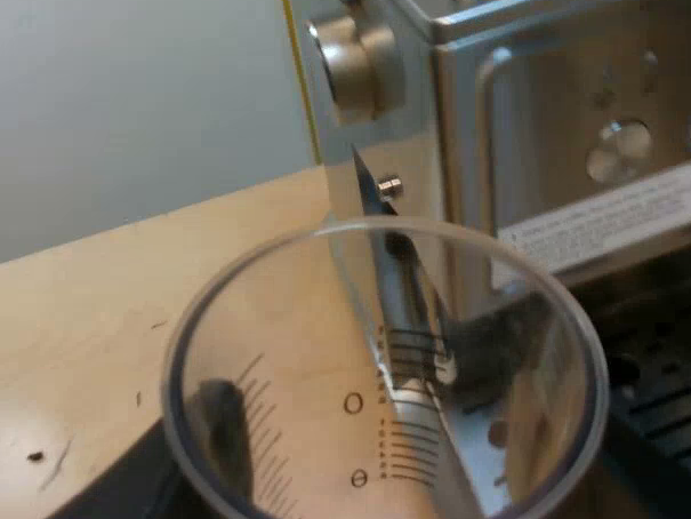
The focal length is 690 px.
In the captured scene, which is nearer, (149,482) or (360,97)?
(149,482)

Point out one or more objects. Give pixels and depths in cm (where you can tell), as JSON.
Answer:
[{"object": "espresso machine", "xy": [531, 133], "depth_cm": 17.4}, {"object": "clear measuring glass", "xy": [382, 372]}]

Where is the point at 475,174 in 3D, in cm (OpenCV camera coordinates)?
(3.4, -2.2, 17.9)

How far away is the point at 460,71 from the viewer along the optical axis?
0.527 ft

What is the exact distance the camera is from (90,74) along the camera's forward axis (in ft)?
3.274

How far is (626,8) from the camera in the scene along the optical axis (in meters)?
0.156

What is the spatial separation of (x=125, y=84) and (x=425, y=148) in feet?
3.025

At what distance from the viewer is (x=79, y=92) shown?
3.307ft

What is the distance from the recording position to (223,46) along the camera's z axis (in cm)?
102.5

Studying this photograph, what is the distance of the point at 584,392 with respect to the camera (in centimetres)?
8.3

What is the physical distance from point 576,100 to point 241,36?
3.029ft

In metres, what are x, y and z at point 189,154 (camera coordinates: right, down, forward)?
(-0.250, -0.167, 1.118)

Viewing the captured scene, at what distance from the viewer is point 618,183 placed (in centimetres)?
19.0

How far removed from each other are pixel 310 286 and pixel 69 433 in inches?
17.79

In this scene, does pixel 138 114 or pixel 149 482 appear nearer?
pixel 149 482

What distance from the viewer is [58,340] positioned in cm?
56.3

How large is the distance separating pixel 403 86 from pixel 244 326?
117 mm

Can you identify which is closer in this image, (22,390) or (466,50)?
(466,50)
